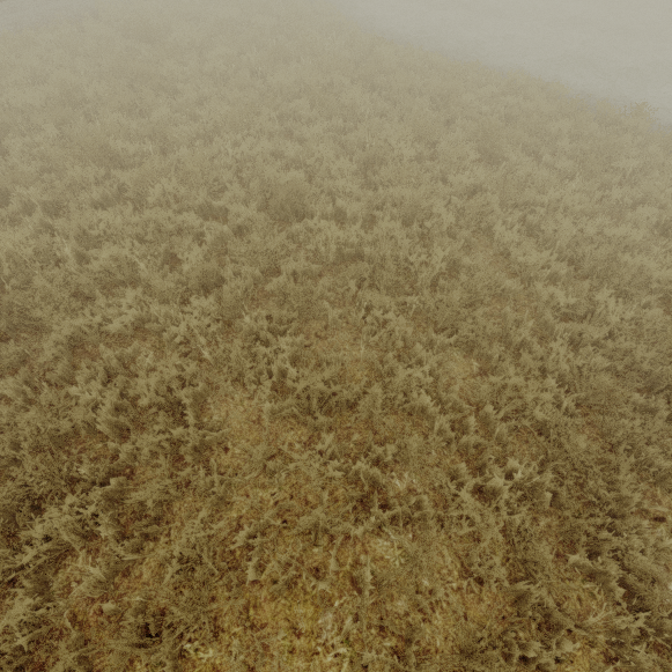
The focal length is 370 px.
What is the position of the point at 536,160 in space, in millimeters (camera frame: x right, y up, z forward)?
(4295, 3768, 7790)

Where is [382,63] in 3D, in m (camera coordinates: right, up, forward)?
(1.24, 7.27, 9.76)

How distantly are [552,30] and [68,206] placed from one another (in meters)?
17.9

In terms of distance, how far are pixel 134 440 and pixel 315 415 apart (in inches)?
73.2

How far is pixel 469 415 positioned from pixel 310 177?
17.5 ft

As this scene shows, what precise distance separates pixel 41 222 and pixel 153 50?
7116 mm

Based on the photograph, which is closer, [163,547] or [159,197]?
[163,547]

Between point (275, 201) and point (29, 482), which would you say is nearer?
point (29, 482)

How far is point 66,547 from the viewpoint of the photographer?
335 cm

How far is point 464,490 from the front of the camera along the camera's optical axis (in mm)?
3314

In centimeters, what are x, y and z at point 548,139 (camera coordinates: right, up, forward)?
(454, 419, 774)

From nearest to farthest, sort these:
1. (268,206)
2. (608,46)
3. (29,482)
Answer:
1. (29,482)
2. (268,206)
3. (608,46)

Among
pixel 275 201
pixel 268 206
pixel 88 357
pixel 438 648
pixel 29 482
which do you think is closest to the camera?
pixel 438 648

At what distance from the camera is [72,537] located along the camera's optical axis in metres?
3.29

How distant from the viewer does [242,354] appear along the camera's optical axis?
13.8 feet

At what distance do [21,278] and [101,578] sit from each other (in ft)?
13.6

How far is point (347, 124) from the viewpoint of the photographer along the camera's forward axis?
8.06m

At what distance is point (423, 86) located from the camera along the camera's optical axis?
9633 mm

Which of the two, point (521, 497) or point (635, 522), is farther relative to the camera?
point (521, 497)

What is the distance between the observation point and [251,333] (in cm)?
478

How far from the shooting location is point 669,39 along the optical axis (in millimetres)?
13848

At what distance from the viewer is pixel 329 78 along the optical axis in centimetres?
875

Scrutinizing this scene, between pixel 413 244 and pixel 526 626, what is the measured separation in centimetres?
457
